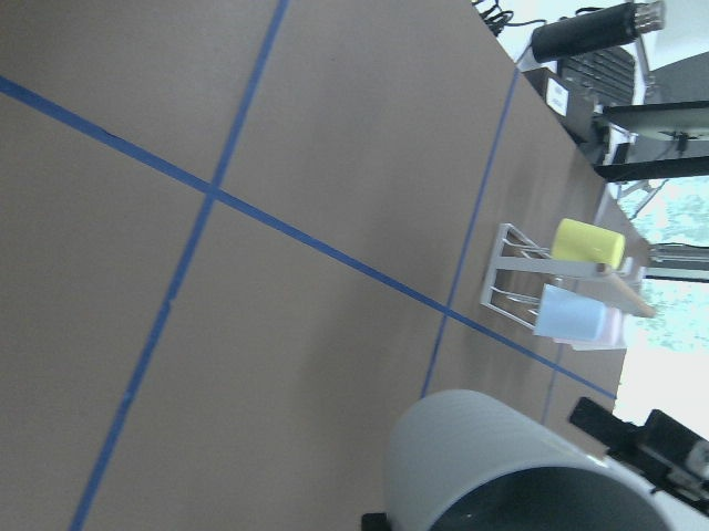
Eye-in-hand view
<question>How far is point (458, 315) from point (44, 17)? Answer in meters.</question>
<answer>0.542 m</answer>
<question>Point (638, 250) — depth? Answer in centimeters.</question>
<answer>110.9 cm</answer>
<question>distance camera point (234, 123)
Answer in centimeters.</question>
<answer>45.5 cm</answer>
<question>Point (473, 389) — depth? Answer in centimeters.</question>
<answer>72.4 cm</answer>
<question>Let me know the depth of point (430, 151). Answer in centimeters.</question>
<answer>63.3 cm</answer>
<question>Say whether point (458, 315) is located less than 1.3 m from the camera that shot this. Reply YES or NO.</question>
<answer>YES</answer>
